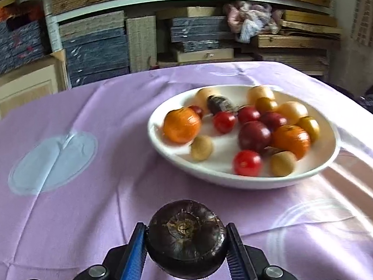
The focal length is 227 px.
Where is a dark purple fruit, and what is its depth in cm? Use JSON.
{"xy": [186, 239], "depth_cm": 10.7}
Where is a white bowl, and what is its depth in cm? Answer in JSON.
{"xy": [171, 156], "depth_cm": 23.0}
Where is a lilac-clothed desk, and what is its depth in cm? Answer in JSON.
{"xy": [45, 234], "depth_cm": 20.1}
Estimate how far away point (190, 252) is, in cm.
10.2
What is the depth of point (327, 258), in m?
0.162
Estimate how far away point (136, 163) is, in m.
0.283
